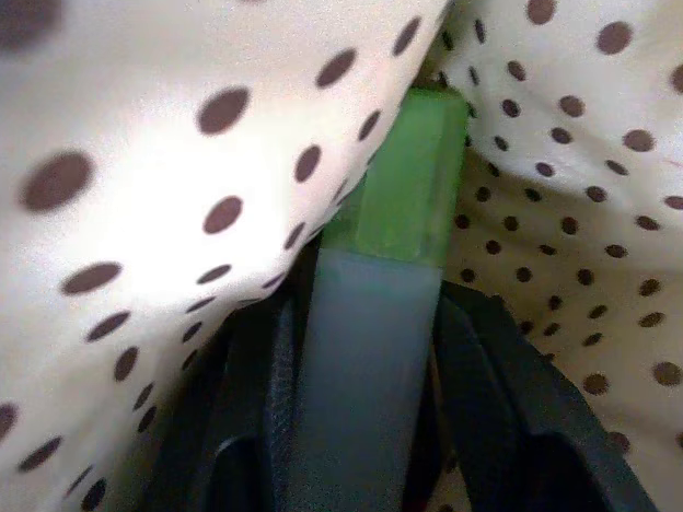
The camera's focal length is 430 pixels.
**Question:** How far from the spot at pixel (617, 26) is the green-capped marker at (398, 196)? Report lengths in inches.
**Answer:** 1.6 inches

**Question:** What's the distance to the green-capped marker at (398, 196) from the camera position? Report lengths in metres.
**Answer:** 0.083 metres

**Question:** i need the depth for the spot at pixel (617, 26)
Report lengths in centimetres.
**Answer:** 6.2 centimetres

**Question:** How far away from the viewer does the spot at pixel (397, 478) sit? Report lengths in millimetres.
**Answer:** 86 millimetres

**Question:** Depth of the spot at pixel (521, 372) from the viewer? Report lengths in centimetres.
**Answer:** 6.7 centimetres

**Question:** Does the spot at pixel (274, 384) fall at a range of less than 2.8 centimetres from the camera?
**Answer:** no

